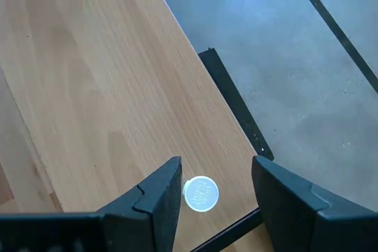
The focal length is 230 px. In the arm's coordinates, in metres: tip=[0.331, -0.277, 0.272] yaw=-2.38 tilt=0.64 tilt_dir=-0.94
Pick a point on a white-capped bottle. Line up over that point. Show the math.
White-capped bottle: at (199, 194)
Where the gripper would land: (204, 174)
Offset right in the picture ≈ -0.003 m
Offset up in the picture ≈ -0.015 m
Picture right, in the arm's axes = (cos(yaw), sin(yaw)) = (cos(-2.38), sin(-2.38)) = (-0.724, -0.690)
Picture up, in the arm's axes = (-sin(yaw), cos(yaw)) = (0.690, -0.724)
Move = offset right × picture right + offset up × picture up = -0.003 × (-0.724, -0.690) + (-0.015) × (0.690, -0.724) = (-0.008, 0.013) m
New position = tip + move = (0.331, -0.277) + (-0.008, 0.013) = (0.323, -0.264) m
Length of the move = √((-0.008)² + 0.013²) = 0.015 m
Already lined up (within 0.02 m)? 0.015 < 0.02, so yes
